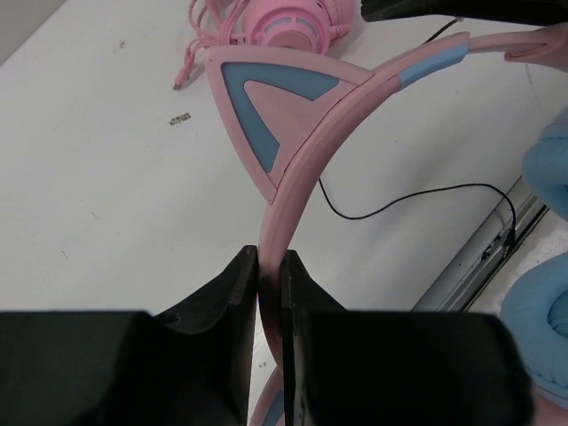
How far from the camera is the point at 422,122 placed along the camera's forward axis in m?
0.431

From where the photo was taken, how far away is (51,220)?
1.565 feet

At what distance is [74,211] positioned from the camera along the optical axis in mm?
475

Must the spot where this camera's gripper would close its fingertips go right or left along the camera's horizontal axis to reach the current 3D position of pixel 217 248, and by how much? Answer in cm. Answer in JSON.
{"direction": "left", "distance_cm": 7.6}

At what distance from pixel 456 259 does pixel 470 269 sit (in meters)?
0.018

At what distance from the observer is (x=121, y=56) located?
0.520 m

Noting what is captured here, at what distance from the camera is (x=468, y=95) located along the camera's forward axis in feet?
1.410

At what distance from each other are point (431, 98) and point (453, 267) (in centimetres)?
21.1

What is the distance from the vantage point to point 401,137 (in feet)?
1.412

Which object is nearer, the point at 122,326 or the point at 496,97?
the point at 122,326

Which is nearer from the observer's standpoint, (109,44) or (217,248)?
(217,248)

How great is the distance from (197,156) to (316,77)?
38.1 cm

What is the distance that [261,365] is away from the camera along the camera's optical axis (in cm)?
39.9

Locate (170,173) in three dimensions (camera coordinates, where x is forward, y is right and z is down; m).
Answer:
(0.466, -0.151, -0.057)

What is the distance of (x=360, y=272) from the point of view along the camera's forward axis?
405mm

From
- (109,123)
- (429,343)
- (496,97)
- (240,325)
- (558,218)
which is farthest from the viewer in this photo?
(109,123)

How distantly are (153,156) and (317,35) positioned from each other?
262mm

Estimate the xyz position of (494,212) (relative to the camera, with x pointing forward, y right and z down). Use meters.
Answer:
(0.398, 0.242, -0.004)

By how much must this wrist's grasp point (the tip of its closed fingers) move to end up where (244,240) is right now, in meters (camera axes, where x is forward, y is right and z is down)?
(0.282, -0.043, 0.013)

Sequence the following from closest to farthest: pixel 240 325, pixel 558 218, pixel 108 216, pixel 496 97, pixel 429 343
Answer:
1. pixel 429 343
2. pixel 240 325
3. pixel 558 218
4. pixel 496 97
5. pixel 108 216

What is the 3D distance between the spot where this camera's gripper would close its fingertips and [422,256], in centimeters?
30.0

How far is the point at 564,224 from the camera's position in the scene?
381mm

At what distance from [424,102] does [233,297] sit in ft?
1.397

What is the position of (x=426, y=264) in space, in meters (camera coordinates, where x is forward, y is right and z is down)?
(0.396, 0.162, 0.055)

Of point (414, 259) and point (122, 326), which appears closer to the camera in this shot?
point (122, 326)

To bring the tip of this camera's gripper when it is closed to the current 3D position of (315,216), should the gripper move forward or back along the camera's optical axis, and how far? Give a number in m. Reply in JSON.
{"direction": "forward", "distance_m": 0.276}

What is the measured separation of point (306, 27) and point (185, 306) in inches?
15.09
